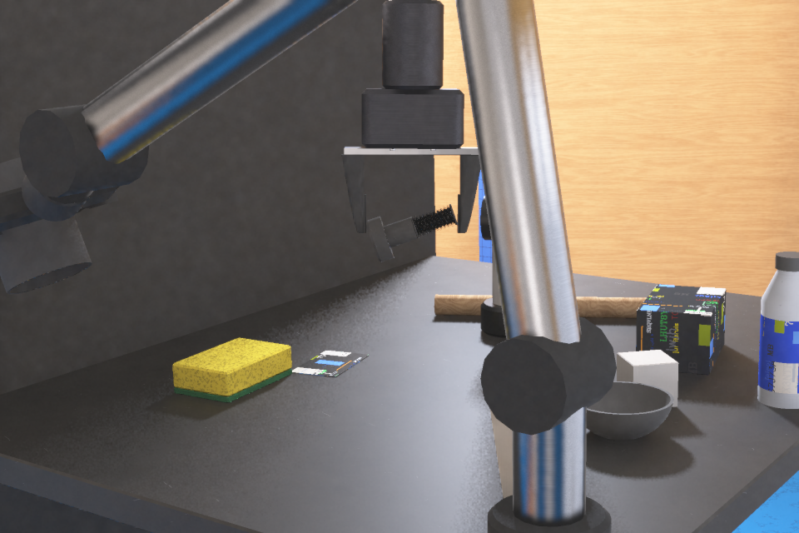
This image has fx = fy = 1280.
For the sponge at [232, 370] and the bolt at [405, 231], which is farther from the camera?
the sponge
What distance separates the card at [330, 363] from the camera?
1.4 m
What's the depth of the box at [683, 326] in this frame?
1.3 m
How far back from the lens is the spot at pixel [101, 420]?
1.2 m
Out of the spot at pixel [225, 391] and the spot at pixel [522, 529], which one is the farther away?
the spot at pixel [225, 391]
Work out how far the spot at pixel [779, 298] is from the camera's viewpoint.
1.2 m
